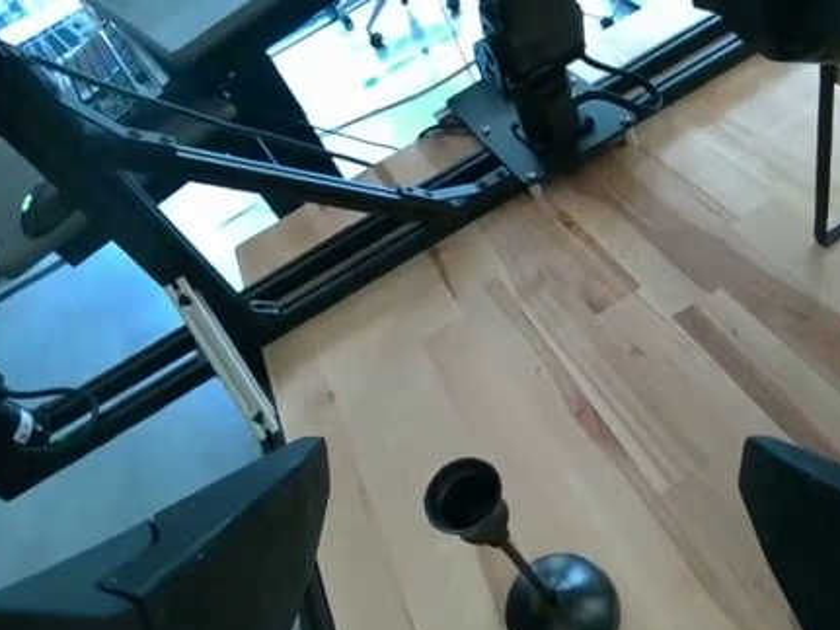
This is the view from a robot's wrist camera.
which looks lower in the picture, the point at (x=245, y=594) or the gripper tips the point at (x=245, y=594)
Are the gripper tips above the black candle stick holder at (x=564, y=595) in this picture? yes
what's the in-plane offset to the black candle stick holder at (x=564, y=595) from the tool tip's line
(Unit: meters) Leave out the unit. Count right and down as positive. (+0.03, +0.20)
